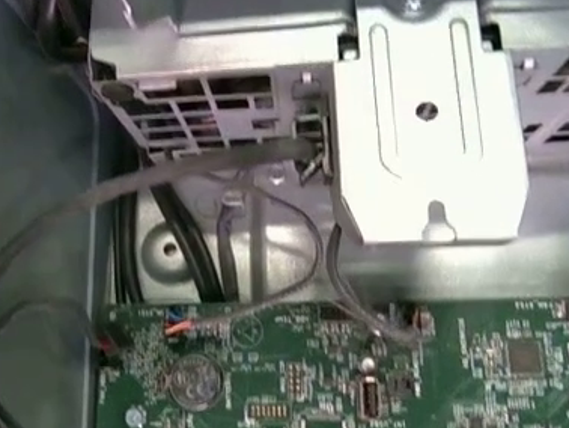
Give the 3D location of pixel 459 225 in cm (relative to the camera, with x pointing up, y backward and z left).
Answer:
(-0.2, -14.2, -4.0)

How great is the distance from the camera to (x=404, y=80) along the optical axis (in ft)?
0.483

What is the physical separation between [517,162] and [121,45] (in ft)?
0.335

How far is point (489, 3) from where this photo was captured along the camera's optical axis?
0.507ft

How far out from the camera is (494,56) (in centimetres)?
14.9

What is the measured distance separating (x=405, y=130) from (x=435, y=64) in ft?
0.060

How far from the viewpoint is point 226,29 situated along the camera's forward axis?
15.4cm

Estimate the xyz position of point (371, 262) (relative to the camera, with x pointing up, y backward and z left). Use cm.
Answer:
(-1.8, -23.1, -3.2)

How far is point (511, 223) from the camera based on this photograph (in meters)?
0.142

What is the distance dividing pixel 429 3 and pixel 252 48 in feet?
0.148

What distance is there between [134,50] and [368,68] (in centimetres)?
6.0

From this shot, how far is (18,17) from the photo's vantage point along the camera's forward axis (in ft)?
0.537

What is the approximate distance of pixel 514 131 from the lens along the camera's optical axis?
0.146m

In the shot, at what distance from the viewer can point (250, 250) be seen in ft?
0.766

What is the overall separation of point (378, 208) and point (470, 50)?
0.147 ft

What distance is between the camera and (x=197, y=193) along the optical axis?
233 millimetres

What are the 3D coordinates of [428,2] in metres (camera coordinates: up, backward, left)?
(0.053, -0.152, -0.035)
